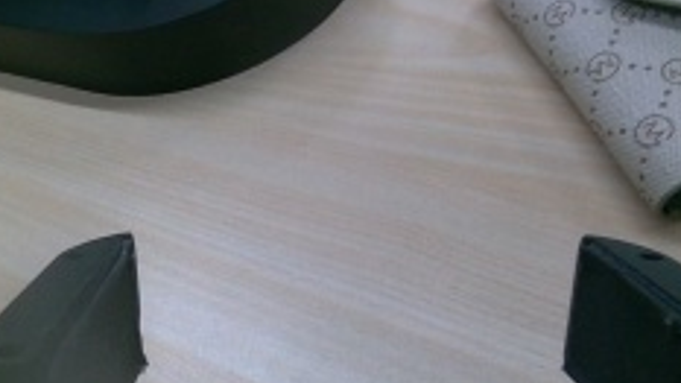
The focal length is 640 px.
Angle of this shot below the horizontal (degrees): 51
